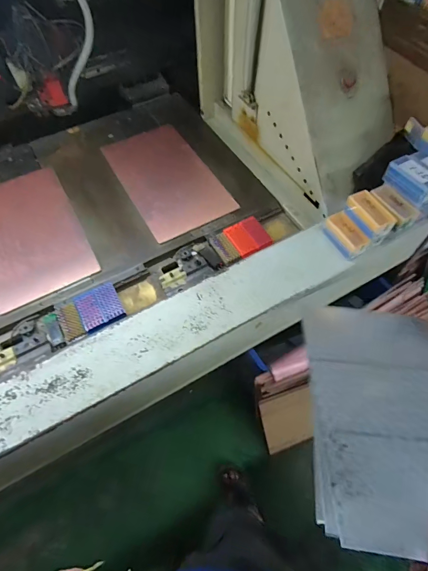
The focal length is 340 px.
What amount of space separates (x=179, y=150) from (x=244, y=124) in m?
0.255

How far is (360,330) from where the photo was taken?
846 mm

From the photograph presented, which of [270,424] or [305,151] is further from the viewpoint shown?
[270,424]

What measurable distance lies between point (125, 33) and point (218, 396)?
1.580 m

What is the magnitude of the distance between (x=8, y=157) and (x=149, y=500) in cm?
149.1

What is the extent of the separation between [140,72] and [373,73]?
0.932 m

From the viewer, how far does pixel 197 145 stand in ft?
4.196

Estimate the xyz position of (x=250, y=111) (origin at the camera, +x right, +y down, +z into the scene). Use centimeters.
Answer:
(11.9, -57.4, 110.6)

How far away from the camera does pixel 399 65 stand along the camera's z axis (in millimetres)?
934

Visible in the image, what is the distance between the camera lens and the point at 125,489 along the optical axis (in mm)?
1456

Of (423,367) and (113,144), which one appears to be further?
(113,144)

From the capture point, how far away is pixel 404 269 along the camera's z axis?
1.219 m

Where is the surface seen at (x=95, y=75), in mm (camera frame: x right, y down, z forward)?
(-454, -808, 1291)

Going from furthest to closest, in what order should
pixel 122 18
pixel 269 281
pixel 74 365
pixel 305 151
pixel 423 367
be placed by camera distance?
pixel 122 18, pixel 305 151, pixel 269 281, pixel 74 365, pixel 423 367

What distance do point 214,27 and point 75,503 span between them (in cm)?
184.5

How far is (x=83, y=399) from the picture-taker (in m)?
0.742

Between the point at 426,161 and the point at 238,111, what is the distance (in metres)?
0.637

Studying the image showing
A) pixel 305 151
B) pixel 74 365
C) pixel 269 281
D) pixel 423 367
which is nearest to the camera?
pixel 423 367

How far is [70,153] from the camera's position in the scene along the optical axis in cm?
123.4

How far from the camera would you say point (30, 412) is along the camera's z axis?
0.734 metres

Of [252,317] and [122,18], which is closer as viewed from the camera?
[252,317]

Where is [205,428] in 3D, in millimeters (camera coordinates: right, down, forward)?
(-39, 682, 1603)

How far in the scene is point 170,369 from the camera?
0.798 metres
